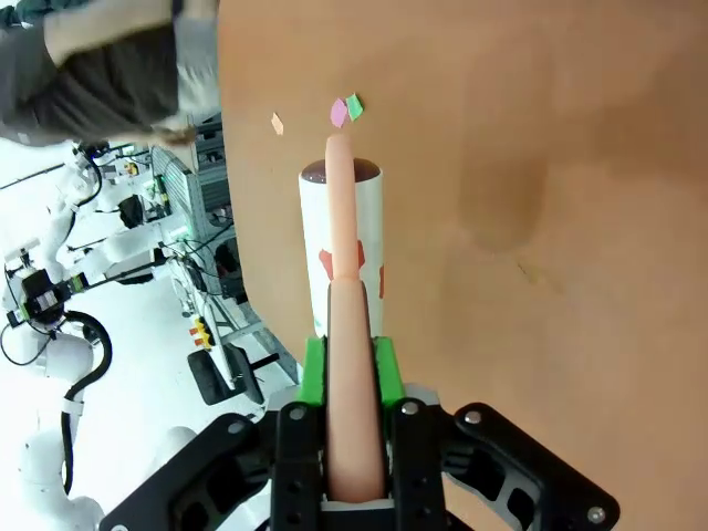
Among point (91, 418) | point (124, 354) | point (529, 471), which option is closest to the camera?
point (529, 471)

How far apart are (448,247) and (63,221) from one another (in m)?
1.709

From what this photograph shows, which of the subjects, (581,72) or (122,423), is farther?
(122,423)

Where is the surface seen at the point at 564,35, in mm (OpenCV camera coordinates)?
(115, -130, 172)

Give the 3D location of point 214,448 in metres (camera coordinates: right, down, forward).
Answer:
(-0.036, 0.046, 0.093)

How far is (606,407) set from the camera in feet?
0.698

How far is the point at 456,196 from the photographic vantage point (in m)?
0.281

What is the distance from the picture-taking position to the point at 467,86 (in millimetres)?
240

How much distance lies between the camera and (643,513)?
19.1 cm

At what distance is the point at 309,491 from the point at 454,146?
24.6cm

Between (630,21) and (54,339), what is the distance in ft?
2.803

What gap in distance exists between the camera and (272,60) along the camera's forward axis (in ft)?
1.493

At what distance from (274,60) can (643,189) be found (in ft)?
1.448

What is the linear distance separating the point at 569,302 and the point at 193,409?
329.2 cm

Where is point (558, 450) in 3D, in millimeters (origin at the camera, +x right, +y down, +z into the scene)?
(153, 133, 254)

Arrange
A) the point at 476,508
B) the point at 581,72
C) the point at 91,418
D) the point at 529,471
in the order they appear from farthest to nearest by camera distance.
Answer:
the point at 91,418 > the point at 476,508 > the point at 581,72 > the point at 529,471

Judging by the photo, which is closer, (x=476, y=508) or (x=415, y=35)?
(x=415, y=35)

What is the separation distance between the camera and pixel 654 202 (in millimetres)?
161

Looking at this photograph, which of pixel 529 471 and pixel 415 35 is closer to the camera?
pixel 529 471

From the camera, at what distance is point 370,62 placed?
0.310 m

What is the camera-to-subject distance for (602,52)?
0.157m

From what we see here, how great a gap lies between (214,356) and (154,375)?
137.9 centimetres

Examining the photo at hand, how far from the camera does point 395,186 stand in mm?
333
